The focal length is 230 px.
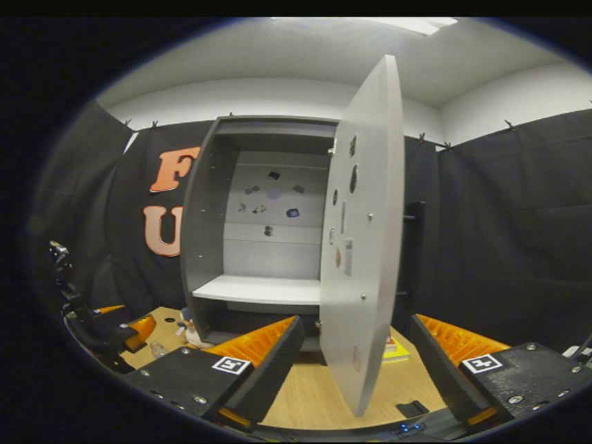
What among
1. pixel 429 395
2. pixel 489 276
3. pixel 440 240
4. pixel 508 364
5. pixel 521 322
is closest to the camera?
pixel 508 364

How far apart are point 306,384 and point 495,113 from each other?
2358mm

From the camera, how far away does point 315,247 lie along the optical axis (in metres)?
0.897

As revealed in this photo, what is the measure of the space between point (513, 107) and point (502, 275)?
4.978 ft

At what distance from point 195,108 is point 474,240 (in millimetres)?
2334

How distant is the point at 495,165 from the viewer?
0.805m

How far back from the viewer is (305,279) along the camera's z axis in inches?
34.01

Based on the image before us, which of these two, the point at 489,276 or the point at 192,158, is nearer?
the point at 489,276

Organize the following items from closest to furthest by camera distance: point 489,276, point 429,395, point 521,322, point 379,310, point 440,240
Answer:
point 379,310, point 429,395, point 521,322, point 489,276, point 440,240

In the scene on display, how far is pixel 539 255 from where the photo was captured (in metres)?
0.507

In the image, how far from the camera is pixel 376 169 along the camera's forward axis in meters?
0.205

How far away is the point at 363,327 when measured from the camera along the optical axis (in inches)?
7.68

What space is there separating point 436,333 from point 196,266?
66.3 centimetres

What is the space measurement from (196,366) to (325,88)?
229.4 centimetres

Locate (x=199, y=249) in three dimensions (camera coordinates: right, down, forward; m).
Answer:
(-0.311, 0.091, 0.655)

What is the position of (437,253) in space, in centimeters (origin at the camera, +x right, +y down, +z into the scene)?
(82.3, 20.6, 110.1)

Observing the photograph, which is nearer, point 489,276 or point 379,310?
point 379,310

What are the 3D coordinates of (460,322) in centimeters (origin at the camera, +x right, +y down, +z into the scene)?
(85.9, 63.3, 84.4)

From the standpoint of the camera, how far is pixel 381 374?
0.532m

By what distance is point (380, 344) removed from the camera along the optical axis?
16.7cm

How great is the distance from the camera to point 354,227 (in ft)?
0.871

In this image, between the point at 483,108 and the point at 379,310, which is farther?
the point at 483,108

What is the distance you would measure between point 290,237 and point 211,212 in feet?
1.118
